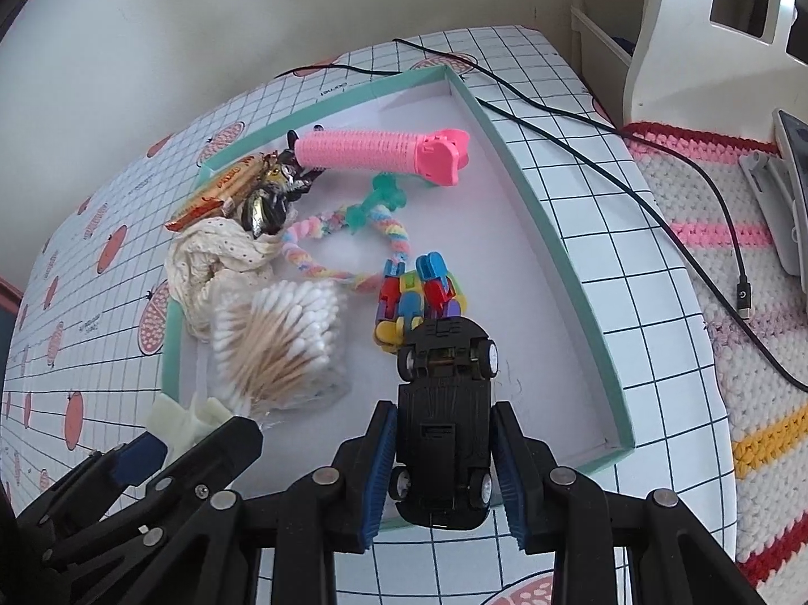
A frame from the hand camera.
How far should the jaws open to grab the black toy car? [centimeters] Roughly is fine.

3 cm

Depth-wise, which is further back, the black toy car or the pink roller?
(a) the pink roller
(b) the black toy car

(a)

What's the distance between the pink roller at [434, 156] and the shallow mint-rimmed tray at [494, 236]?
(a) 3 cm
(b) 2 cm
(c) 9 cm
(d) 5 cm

(d)

